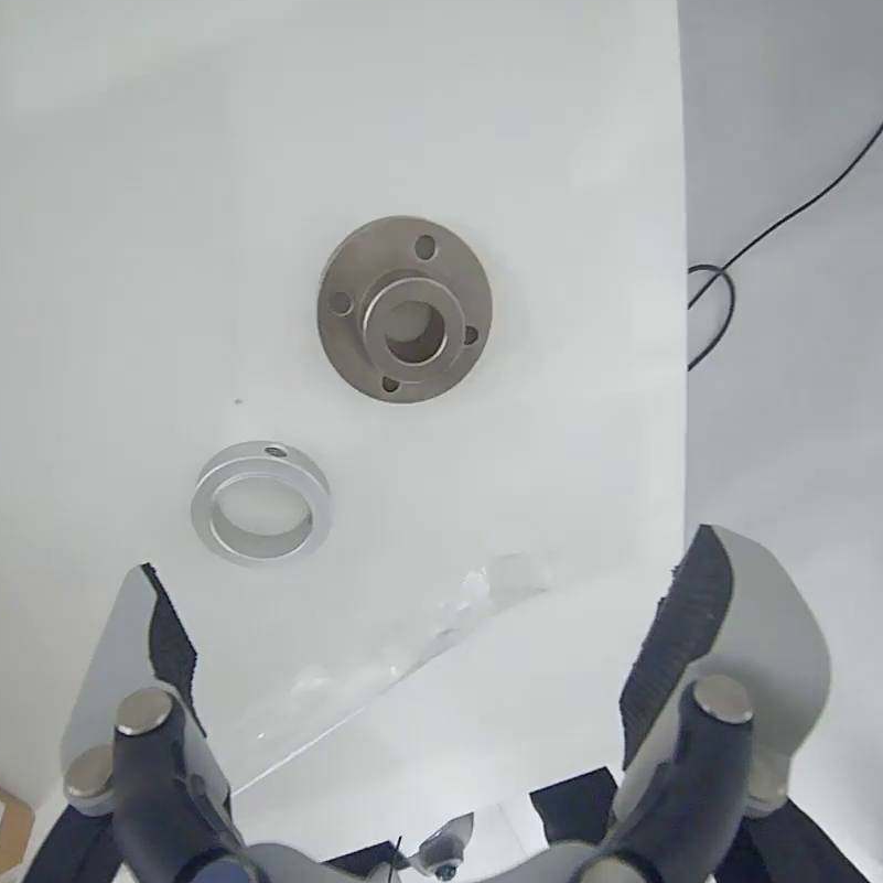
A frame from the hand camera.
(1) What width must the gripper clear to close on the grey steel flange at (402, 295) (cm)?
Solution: 5.3 cm
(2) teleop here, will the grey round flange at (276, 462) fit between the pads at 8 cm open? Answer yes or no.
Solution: yes
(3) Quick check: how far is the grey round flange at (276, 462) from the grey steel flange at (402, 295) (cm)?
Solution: 7.7 cm
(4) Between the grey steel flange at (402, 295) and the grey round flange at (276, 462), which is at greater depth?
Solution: the grey round flange
